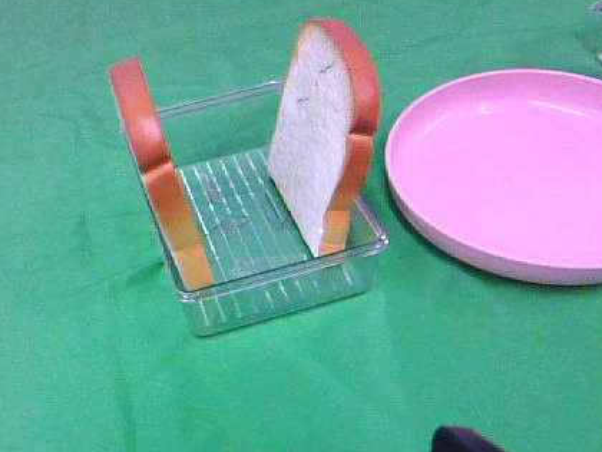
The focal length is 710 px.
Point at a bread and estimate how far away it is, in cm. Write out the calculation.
Location: (318, 161)
Endpoints: (302, 236), (349, 26)
Span in pixels = sqrt((349 - 302)**2 + (236 - 26)**2) = 215 px
Real span ~ 14.0 cm
Depth = focal length * real span / span in pixels = 710 * 14.0 / 215 = 46.2 cm
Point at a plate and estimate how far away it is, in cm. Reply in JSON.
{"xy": [526, 171], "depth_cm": 51.7}
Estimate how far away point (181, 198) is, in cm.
41.5
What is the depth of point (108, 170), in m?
0.573
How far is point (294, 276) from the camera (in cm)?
42.3
